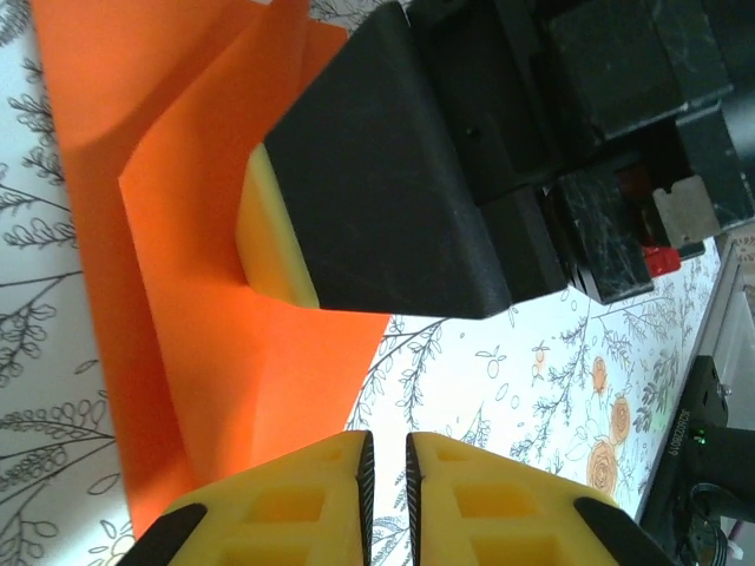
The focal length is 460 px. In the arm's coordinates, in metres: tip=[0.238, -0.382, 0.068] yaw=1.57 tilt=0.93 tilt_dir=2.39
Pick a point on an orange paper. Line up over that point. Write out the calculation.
Orange paper: pixel (257, 380)
Spot straight below the gripper: (270, 428)
Gap right in the picture ≈ -0.006 m
Gap up in the picture ≈ 0.014 m
Picture right, in the arm's axes = (cos(yaw), sin(yaw)) = (cos(1.57), sin(1.57)) = (0.001, 1.000)
Picture up, in the arm's axes = (-sin(yaw), cos(yaw)) = (-1.000, 0.001)
Move = gap right × picture right + gap up × picture up = -0.006 × (0.001, 1.000) + 0.014 × (-1.000, 0.001) = (-0.014, -0.006) m
New position = tip + move = (0.238, -0.382) + (-0.014, -0.006) = (0.224, -0.388) m
Distance to move = √((-0.014)² + (-0.006)²) = 0.015 m
Lined up to begin with (within 0.02 m)? 0.015 < 0.02, so yes
